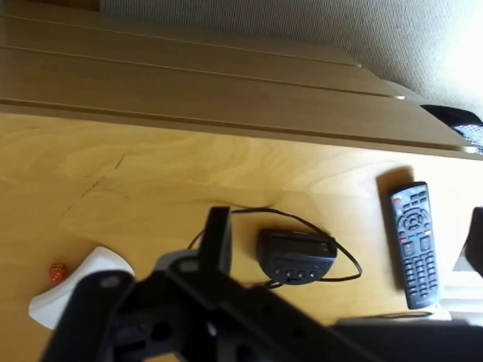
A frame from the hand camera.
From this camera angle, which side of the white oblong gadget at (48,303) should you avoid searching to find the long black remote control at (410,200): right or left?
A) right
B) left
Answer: B
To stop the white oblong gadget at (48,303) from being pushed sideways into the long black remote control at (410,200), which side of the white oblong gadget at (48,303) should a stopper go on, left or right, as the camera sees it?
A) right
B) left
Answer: A
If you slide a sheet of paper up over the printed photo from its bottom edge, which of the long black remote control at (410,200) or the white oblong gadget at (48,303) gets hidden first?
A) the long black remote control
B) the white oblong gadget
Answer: B
